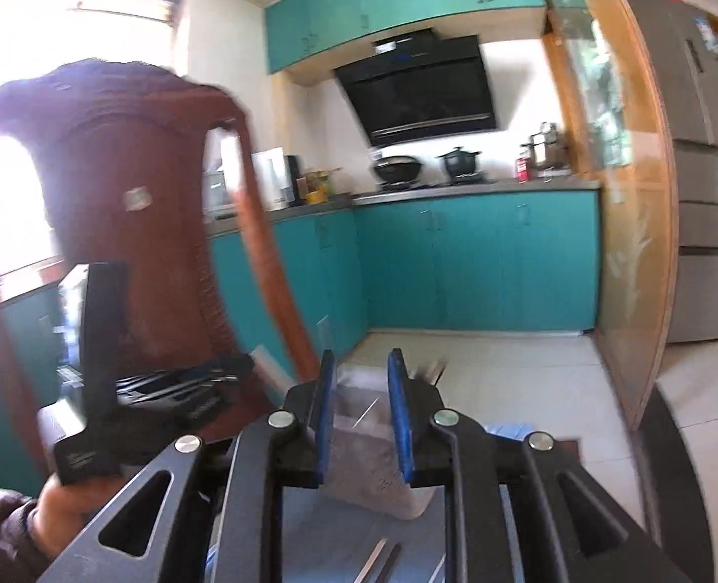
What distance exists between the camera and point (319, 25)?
4.708 ft

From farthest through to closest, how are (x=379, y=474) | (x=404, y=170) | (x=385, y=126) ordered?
1. (x=385, y=126)
2. (x=404, y=170)
3. (x=379, y=474)

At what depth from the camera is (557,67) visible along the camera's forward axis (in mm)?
1265

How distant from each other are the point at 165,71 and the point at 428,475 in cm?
49.4

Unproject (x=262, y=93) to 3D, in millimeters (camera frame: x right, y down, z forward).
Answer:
(-642, -1292, 1686)

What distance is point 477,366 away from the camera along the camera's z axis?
1341mm

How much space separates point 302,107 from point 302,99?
81 mm

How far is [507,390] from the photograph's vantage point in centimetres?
112.5

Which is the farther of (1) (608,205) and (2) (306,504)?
(1) (608,205)

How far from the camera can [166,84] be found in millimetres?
286

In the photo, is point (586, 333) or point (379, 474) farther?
point (586, 333)

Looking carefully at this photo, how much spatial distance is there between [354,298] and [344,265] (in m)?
0.203

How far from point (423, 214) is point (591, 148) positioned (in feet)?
3.269

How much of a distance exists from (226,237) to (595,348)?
5.501 feet

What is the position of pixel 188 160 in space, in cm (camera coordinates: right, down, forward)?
(-21.6, -16.3, 32.7)

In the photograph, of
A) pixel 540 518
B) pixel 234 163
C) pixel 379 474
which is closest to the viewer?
pixel 540 518

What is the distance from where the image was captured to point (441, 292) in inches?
63.66

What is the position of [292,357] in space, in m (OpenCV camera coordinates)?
(-0.101, 0.100, 0.460)

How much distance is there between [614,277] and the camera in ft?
3.309

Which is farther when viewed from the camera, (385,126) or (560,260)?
(385,126)

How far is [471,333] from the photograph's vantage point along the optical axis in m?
1.608

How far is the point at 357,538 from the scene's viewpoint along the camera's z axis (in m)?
0.279

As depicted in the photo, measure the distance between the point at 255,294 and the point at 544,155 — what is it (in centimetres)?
168.0
